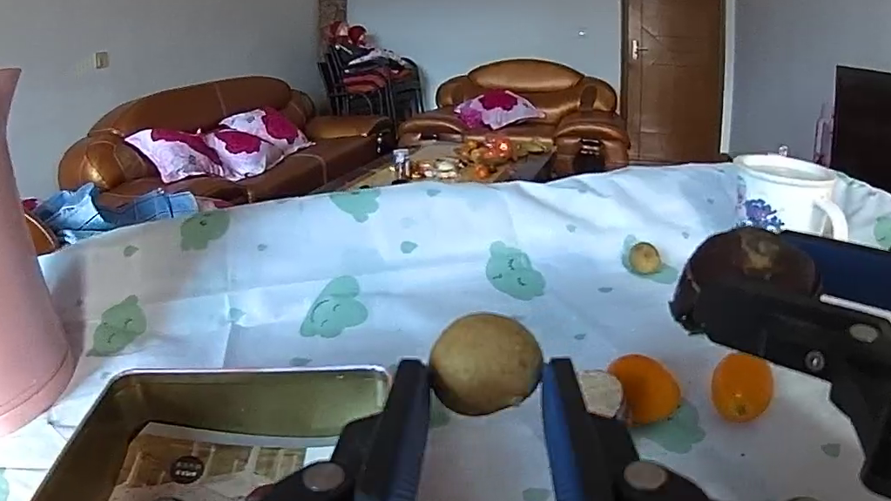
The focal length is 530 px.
direction to move the patterned mug to reach the yellowish fruit at column 488, row 362, left or right: left
Pushing the yellowish fruit at column 488, row 362 to the patterned mug moves it, in depth from the camera, farther
The way the patterned mug must go, vertically in the frame, to land at the yellowish fruit at column 488, row 362 is down.
